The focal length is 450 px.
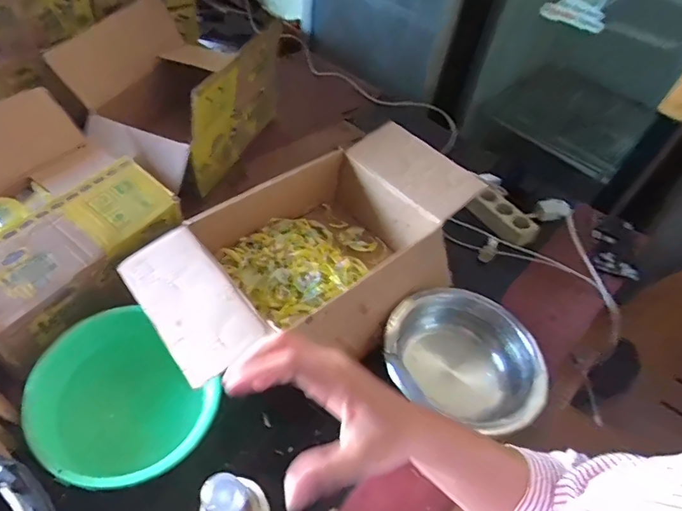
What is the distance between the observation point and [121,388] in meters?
0.602

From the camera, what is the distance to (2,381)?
58.9 cm

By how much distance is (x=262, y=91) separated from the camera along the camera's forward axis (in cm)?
95.7

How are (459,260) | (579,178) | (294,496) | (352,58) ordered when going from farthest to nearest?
(352,58) → (579,178) → (459,260) → (294,496)

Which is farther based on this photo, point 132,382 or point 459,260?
point 459,260

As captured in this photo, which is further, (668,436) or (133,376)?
(668,436)

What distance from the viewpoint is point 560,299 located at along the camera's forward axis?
0.885 meters

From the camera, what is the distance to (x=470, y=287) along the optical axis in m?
0.931

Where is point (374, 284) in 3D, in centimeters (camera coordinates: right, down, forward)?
(4.6, 4.1, 65.3)

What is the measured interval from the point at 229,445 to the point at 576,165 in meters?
1.132

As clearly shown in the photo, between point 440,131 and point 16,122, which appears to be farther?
point 440,131

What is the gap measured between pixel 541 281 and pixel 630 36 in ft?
3.369

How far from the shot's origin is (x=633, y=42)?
147.1 centimetres

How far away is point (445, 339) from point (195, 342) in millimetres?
396

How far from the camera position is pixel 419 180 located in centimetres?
81.7

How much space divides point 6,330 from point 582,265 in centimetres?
94.0

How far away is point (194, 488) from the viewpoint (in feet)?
1.893

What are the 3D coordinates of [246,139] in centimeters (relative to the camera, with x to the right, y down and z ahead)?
(-20.6, -25.1, 96.0)

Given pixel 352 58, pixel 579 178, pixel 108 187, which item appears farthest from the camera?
pixel 352 58

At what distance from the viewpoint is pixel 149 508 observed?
552 millimetres

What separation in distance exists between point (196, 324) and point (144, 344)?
99mm

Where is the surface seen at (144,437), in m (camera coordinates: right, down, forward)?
(-0.274, 0.253, 0.606)

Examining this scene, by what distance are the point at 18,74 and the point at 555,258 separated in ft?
3.575
